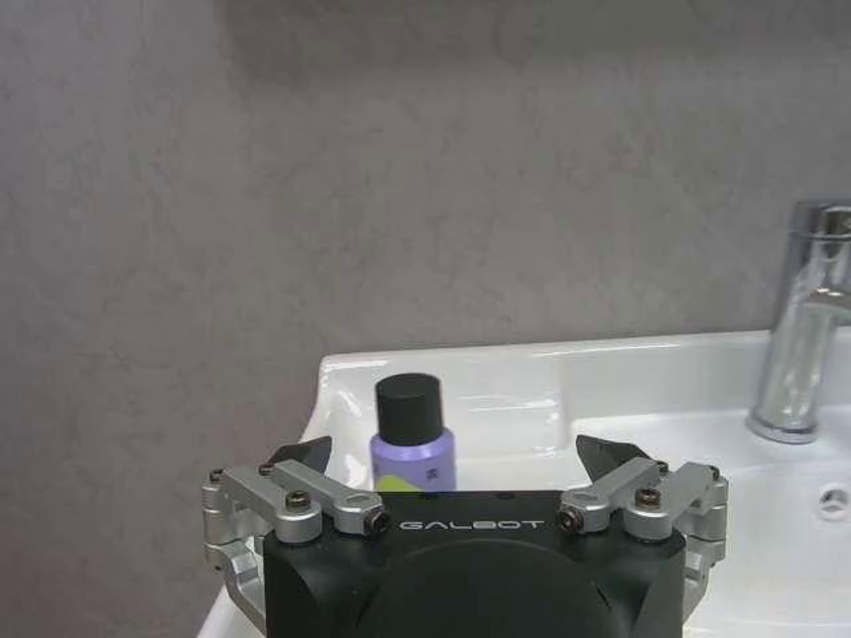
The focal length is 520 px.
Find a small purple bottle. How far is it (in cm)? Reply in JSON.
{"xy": [412, 448], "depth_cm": 25.8}
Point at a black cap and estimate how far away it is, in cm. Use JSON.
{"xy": [406, 398], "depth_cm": 25.4}
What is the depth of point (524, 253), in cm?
47.2
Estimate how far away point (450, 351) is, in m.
0.481
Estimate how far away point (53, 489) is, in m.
0.540
